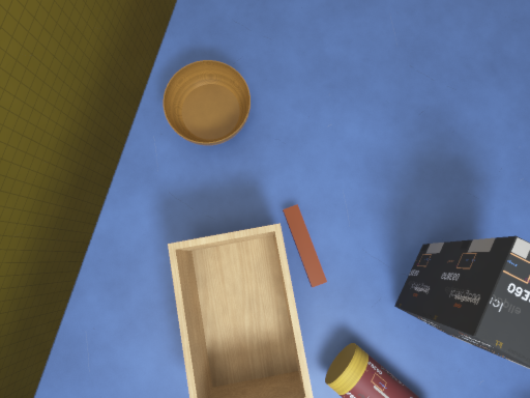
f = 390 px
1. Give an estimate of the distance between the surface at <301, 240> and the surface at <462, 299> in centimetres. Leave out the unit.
16
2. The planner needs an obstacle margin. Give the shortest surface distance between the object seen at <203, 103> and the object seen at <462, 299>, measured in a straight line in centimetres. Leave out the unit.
23
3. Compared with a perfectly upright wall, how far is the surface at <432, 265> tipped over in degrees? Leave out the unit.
0
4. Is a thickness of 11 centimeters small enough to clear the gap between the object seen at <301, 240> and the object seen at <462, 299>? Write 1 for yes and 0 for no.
0
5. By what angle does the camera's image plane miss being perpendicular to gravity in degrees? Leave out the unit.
9
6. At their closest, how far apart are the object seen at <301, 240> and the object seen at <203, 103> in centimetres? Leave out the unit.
9
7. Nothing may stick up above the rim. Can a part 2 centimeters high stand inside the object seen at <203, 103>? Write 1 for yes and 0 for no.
1
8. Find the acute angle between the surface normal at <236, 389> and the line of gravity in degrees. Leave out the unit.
90
